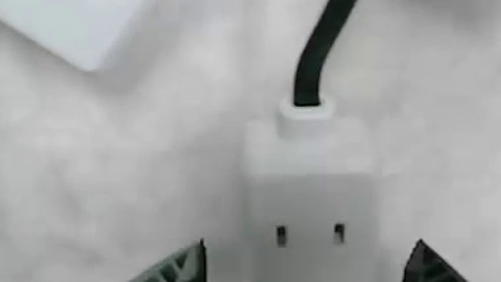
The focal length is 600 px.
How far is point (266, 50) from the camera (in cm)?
11.9
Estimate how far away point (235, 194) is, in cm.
14.0
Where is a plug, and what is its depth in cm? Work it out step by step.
Pixel: (311, 165)
Opposite edges: (247, 211), (378, 208)
Span in the image = sqrt((378 - 247)**2 + (211 - 208)**2) = 131 px
Real span ~ 2.3 cm
Depth = focal length * real span / span in the image = 600 * 2.3 / 131 = 10.5 cm
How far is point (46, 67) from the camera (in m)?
0.12
